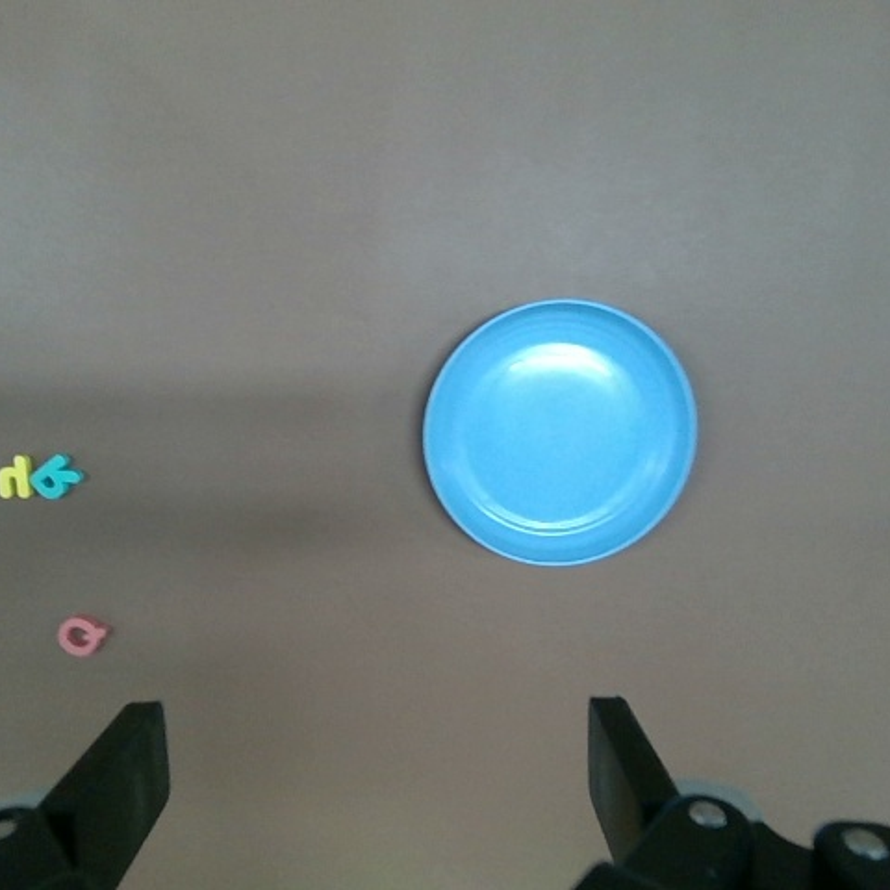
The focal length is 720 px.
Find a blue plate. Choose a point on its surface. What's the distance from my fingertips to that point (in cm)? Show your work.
Where the fingertips would meet: pixel (379, 709), depth ≈ 16.4 cm
Blue plate: pixel (560, 427), depth ≈ 54.0 cm
Forward = object depth - fingertip depth = 54.0 - 16.4 = 37.6 cm
Right of the fingertips ≈ 11.1 cm
Down from the fingertips ≈ -7.5 cm
Distance = √(forward² + right² + down²) = √(37.6² + 11.1² + (-7.5)²) = 39.9 cm
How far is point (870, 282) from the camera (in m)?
0.52
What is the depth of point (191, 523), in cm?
56.3
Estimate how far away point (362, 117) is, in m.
0.50
